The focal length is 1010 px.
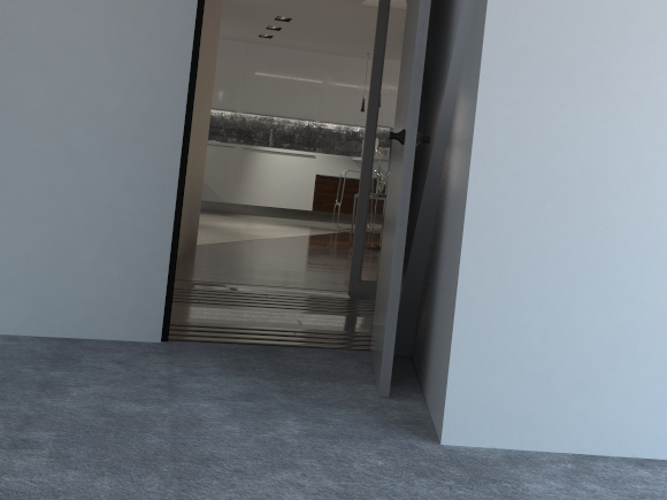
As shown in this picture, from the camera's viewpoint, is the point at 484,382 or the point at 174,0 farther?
the point at 174,0

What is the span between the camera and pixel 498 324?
10.4 ft

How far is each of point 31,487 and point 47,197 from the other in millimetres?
2035

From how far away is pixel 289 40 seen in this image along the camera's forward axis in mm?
14073

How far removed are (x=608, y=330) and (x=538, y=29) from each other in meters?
0.98

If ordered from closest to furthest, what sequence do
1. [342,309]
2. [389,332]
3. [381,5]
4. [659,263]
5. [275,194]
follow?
[659,263], [389,332], [342,309], [381,5], [275,194]

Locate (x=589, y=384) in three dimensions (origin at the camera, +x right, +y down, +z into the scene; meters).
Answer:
(0.81, 0.43, 3.18)

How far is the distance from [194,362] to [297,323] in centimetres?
125

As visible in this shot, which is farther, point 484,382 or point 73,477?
point 484,382

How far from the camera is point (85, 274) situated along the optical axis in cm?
442

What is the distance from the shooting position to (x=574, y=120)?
3106mm

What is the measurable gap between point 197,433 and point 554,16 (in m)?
1.67

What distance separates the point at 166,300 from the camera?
14.8 ft

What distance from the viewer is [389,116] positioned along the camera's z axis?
6.81m

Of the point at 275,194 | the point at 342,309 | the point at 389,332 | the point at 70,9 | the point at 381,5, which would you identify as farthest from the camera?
the point at 275,194

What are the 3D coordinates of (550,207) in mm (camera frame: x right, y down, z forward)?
(680, -131, 3127)

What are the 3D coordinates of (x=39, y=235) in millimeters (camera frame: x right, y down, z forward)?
(-1196, -69, 4374)

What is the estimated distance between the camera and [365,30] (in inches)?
476

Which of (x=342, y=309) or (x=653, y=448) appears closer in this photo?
(x=653, y=448)

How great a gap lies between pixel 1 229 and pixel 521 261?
7.46 ft

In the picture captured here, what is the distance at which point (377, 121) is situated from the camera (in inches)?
268

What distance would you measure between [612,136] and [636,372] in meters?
0.76

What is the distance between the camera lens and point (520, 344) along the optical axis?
3.16m
